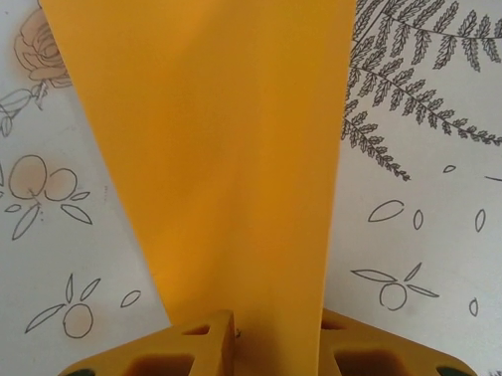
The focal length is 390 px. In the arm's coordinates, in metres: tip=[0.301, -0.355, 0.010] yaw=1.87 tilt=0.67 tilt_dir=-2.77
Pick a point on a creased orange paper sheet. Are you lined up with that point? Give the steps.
Creased orange paper sheet: pixel (204, 49)
Spot straight below the gripper: (264, 327)
Gap right in the image ≈ -0.015 m
Gap up in the image ≈ 0.071 m
Image right, in the arm's axes = (cos(yaw), sin(yaw)) = (cos(1.87), sin(1.87)) = (-0.295, 0.956)
Image up, in the arm's axes = (-sin(yaw), cos(yaw)) = (-0.956, -0.295)
Move = gap right × image right + gap up × image up = -0.015 × (-0.295, 0.956) + 0.071 × (-0.956, -0.295) = (-0.063, -0.035) m
Target = tip + move = (0.301, -0.355) + (-0.063, -0.035) = (0.238, -0.390) m
Length of the move = √((-0.063)² + (-0.035)²) = 0.072 m
Lined up (within 0.02 m)? 0.072 ≥ 0.02, so no
